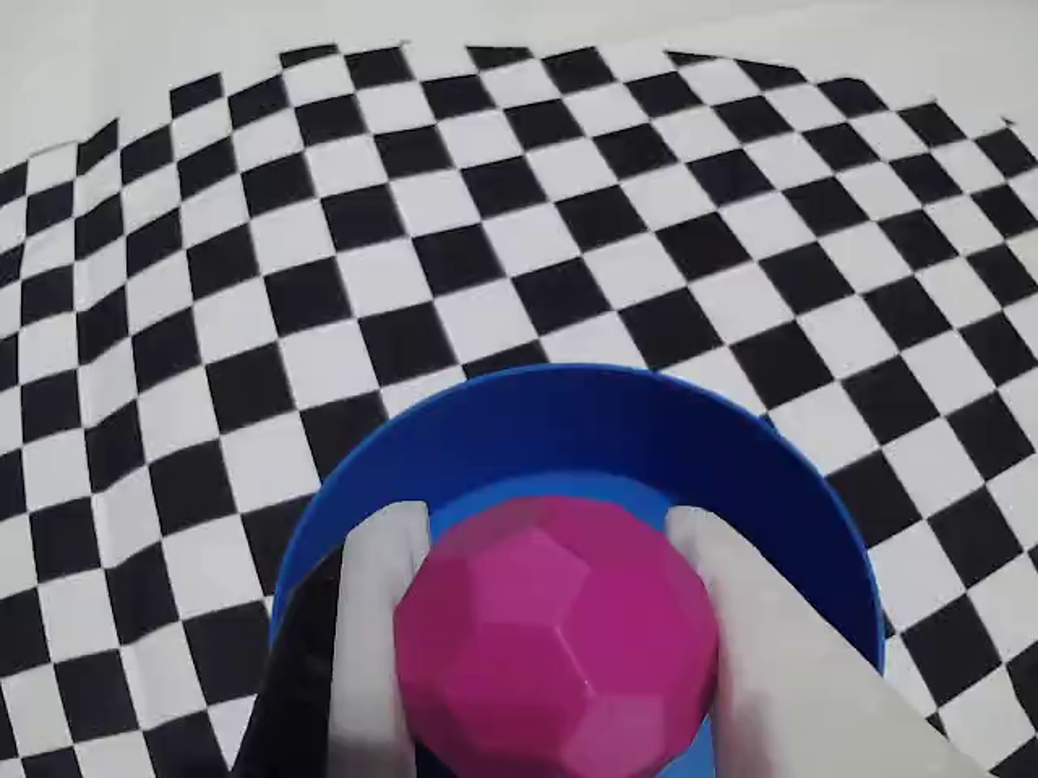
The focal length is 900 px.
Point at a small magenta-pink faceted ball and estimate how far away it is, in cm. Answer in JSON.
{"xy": [557, 628], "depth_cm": 7.5}
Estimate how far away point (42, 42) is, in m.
0.29
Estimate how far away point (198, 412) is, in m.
0.19
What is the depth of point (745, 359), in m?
0.21
